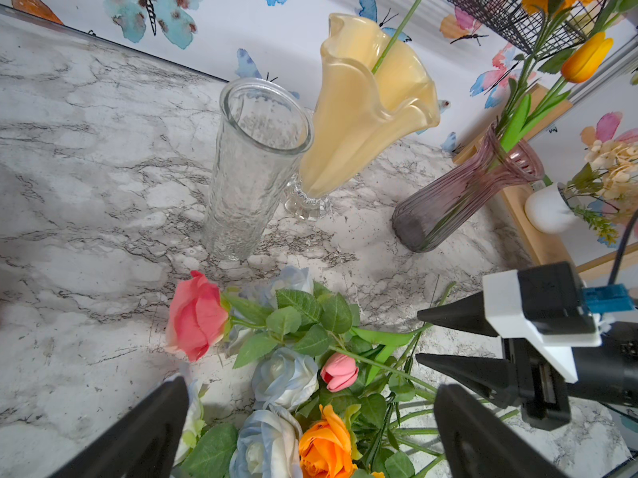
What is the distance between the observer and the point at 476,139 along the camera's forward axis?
0.704 m

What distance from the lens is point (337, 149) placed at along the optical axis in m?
0.298

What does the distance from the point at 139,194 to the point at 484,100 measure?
29.82 inches

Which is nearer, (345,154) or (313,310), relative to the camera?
(313,310)

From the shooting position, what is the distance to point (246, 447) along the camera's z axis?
8.55 inches

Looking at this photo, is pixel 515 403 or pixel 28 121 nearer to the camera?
pixel 515 403

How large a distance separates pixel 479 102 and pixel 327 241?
1.776 feet

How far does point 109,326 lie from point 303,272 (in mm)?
205

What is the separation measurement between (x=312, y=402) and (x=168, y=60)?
556 millimetres

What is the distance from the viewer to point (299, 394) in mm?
246

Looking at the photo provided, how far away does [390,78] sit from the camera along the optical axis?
30.5 cm

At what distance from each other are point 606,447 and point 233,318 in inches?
28.82

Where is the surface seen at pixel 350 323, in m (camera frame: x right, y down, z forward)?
(0.032, 0.080, 0.271)

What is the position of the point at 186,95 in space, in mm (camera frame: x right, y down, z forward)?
(-223, -226, 448)

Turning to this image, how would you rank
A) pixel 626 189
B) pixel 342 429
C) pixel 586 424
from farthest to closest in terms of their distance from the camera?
pixel 586 424 → pixel 626 189 → pixel 342 429

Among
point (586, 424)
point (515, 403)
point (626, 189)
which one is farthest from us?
point (586, 424)

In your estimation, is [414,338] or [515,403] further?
[414,338]

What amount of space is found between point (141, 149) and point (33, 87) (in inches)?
5.68

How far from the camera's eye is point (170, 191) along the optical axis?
0.358 metres

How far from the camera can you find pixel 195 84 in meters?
0.467

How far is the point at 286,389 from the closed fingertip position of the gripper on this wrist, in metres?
0.171

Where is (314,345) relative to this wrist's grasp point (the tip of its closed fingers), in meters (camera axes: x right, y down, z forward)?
(-0.001, 0.042, 0.156)

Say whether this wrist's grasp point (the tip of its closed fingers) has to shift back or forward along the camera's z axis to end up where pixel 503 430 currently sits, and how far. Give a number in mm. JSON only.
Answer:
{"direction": "back", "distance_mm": 22}

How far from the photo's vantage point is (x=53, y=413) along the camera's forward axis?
22.2cm

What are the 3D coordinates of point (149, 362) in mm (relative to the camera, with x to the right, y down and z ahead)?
(-174, 119, 267)

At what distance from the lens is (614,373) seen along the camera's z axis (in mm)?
178

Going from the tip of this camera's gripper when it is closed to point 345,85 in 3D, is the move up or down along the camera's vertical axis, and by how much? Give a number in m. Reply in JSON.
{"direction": "up", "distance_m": 0.183}
